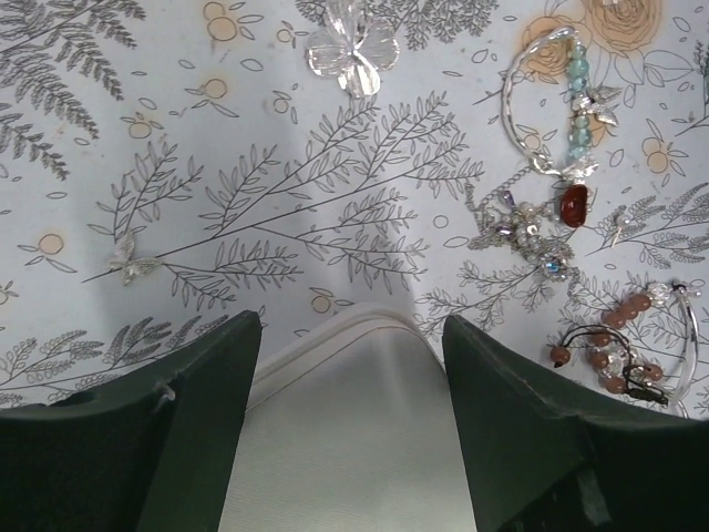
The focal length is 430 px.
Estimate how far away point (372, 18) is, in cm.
18.0
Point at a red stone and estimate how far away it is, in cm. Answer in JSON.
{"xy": [573, 205], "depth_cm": 18.9}
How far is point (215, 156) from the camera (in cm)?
17.3
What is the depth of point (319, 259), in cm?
18.0
